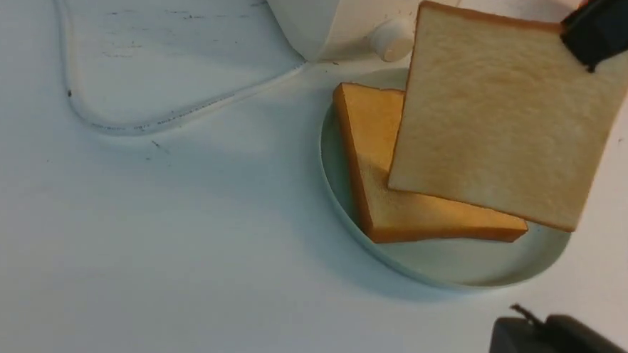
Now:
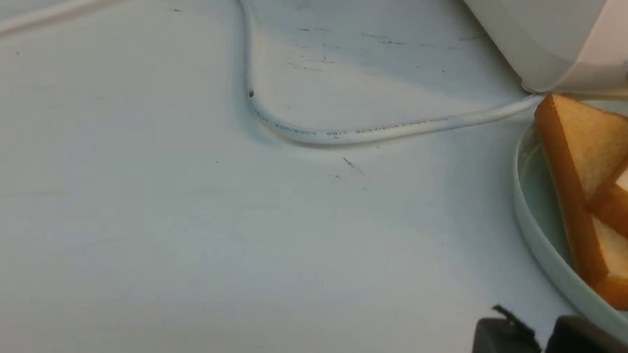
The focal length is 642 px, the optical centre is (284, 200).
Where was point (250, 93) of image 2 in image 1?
[69, 92]
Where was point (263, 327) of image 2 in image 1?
[92, 293]
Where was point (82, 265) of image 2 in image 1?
out of view
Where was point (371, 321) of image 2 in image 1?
[170, 275]
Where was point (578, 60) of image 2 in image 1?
[327, 42]
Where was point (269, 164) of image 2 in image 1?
[90, 157]
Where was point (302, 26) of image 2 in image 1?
[112, 11]
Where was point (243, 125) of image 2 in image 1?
[66, 124]
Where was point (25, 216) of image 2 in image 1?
out of view
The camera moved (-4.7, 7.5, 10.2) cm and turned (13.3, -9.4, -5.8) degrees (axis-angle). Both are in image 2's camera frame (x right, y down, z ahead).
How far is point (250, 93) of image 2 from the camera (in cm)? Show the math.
Same point in image 1: (69, 92)
Lens distortion: small
Without the rotation = (69, 92) rotated by (-13.3, 9.4, 5.8) degrees = (187, 229)
Parallax in y = 229 - 93 = 136 px
Pixels from centre = 229 - 200 = 29 px
Depth = (focal length * move down - pixels from centre * move ahead) / parallax = (642 * 7.5 - 29 * 10.2) / 136 = (4815 - 295.8) / 136 = 4519.2 / 136 = 33.2 cm
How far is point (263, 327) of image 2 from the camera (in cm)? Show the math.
Same point in image 1: (92, 293)
Lens distortion: small
Without the rotation = (92, 293) rotated by (-13.3, 9.4, 5.8) degrees = (179, 431)
Parallax in y = 431 - 327 = 104 px
Pixels from centre = 431 - 200 = 231 px
Depth = (focal length * move down - pixels from centre * move ahead) / parallax = (642 * 7.5 - 231 * 10.2) / 104 = (4815 - 2356.2) / 104 = 2458.8 / 104 = 23.6 cm
